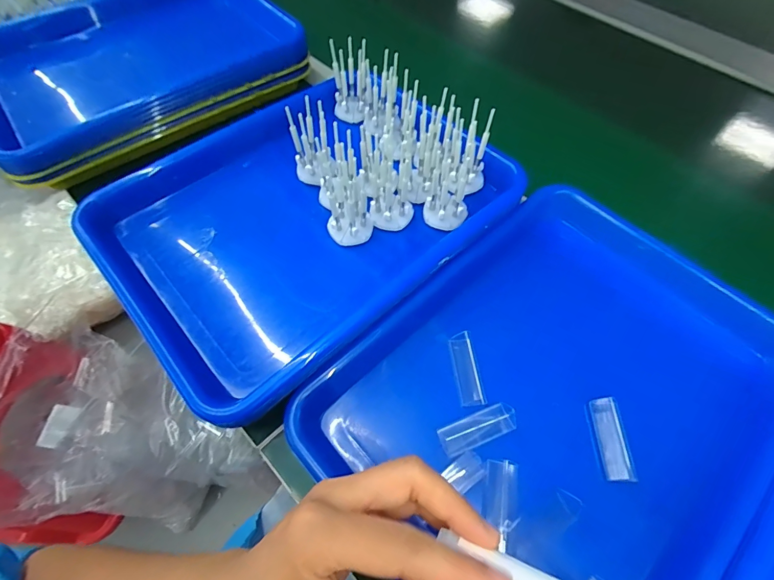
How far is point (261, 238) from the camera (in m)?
0.32
